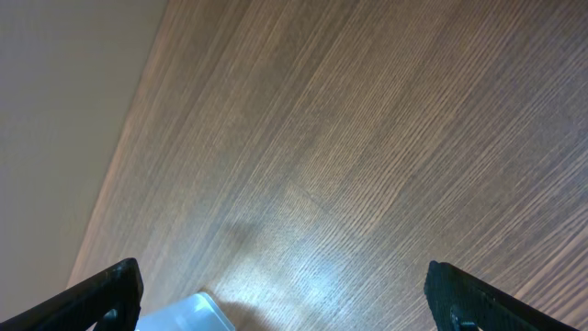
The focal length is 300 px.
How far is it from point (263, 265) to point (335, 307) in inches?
3.75

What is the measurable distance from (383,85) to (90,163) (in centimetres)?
44.7

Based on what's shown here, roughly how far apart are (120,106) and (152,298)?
295mm

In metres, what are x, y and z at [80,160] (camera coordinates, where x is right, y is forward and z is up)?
(-0.320, 0.449, 0.006)

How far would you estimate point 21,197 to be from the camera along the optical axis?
1.363ft

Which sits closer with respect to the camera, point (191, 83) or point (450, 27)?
point (450, 27)

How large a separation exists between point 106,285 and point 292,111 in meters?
0.272

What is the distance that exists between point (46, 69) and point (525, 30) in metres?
0.494

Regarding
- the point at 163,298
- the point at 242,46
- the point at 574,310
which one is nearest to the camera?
the point at 574,310

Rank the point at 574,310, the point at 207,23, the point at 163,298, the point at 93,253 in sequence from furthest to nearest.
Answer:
the point at 93,253 → the point at 163,298 → the point at 207,23 → the point at 574,310

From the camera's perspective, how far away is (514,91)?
0.779 ft

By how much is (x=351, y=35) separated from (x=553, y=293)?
0.916 feet

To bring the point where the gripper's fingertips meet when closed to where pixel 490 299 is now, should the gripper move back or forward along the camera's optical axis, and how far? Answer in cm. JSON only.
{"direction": "back", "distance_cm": 2.7}

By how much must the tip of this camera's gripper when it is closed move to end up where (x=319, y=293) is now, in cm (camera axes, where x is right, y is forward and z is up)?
(3.1, 22.8, -10.6)

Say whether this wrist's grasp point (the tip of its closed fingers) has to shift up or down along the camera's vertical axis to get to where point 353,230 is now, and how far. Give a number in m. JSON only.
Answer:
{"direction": "down", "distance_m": 0.032}

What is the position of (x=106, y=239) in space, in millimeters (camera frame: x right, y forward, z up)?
(-312, 498, -127)

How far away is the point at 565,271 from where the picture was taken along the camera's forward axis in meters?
0.228

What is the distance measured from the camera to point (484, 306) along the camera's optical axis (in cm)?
6.9

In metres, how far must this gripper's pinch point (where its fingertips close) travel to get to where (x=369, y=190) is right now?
0.213

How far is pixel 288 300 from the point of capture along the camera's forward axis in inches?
13.40

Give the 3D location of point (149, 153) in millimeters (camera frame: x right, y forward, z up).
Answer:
(-209, 438, 17)

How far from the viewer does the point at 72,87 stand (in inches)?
15.16

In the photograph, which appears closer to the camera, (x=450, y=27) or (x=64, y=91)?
(x=450, y=27)

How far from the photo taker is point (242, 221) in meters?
0.366

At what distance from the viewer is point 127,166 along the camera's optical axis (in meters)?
0.463

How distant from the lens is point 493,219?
0.812ft

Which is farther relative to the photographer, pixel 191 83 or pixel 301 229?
pixel 191 83
